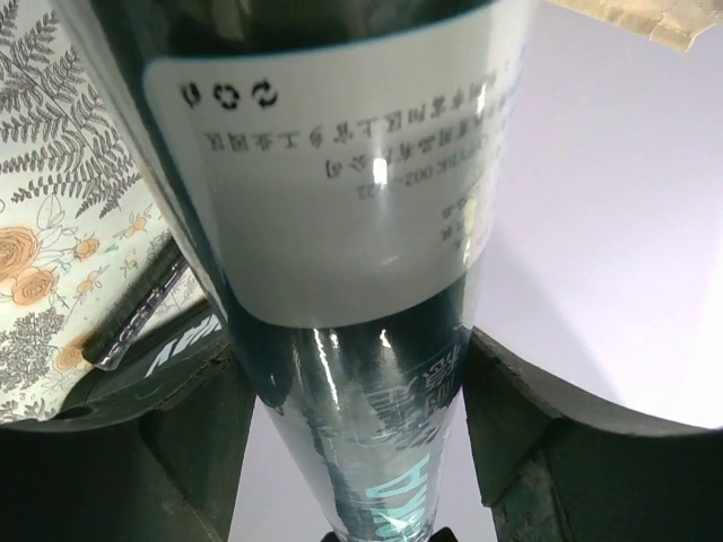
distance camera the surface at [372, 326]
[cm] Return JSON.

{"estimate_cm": 8.8}

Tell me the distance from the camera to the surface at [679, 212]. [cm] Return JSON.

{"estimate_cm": 61.0}

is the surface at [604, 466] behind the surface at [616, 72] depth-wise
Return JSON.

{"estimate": false}

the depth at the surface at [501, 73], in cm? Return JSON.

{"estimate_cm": 6.5}

